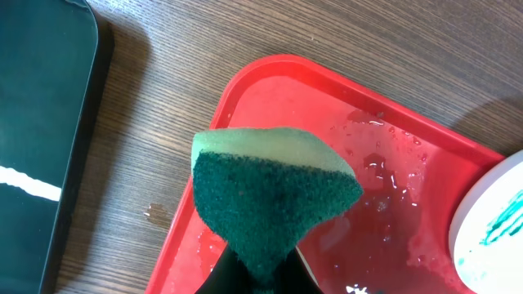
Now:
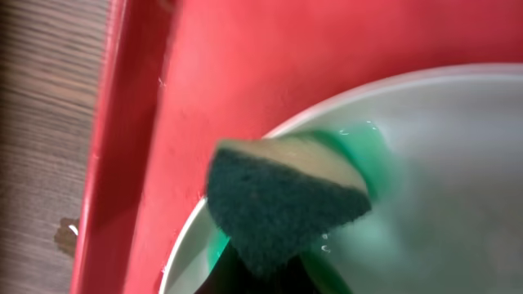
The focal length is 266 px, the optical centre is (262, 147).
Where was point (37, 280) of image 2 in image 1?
[129, 235]
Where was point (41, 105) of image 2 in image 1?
[149, 147]
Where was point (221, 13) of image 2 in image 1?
[251, 118]
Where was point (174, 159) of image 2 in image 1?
hidden
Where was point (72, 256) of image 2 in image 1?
[153, 223]
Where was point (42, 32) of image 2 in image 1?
[156, 112]
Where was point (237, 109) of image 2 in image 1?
hidden
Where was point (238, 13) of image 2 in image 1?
[258, 119]
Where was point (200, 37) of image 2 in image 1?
[240, 127]
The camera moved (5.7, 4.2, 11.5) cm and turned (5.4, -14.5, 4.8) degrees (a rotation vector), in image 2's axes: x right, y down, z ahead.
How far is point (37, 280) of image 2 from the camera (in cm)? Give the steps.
Match in image 1: (129, 235)
Lens distortion: small
Corrected for the turn = (129, 235) rotated by (-5.4, 14.5, -4.8) degrees = (210, 263)
Shift in x = 210 - 37 = 173 px
Pixels from centre = 210 - 262 = -52 px
Depth = (focal length * move right - pixels from centre * move ahead) / shift = (266 * 5.7 - (-52) * 11.5) / 173 = (1516.2 - (-598)) / 173 = 2114.2 / 173 = 12.2 cm
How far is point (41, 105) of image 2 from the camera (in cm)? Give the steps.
Match in image 1: (149, 147)
Lens distortion: small
Corrected for the turn = (149, 147) rotated by (-5.4, 14.5, -4.8) degrees = (223, 178)
Shift in x = 223 - 41 = 182 px
Pixels from centre = 223 - 262 = -39 px
Depth = (focal length * move right - pixels from centre * move ahead) / shift = (266 * 5.7 - (-39) * 11.5) / 182 = (1516.2 - (-448.5)) / 182 = 1964.7 / 182 = 10.8 cm
